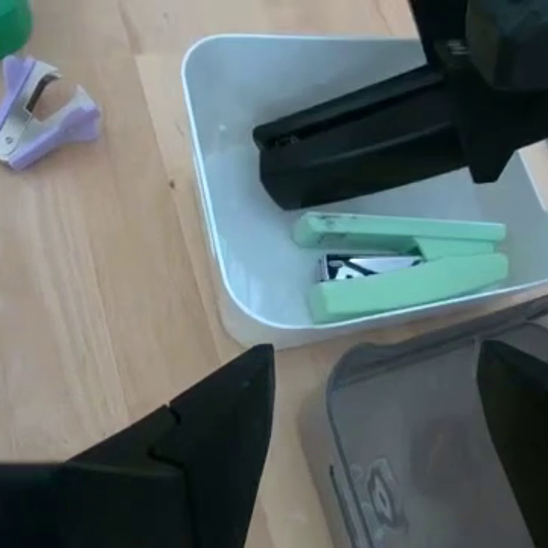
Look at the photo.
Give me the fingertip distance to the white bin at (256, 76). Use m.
My estimate: 0.183 m.
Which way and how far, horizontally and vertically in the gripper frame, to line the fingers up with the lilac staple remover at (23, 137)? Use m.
Go 0.164 m to the left and 0.035 m up.
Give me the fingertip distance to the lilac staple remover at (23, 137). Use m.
My estimate: 0.231 m.
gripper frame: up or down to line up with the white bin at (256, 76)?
In the end effector's frame, the vertical direction toward the white bin at (256, 76) is up.
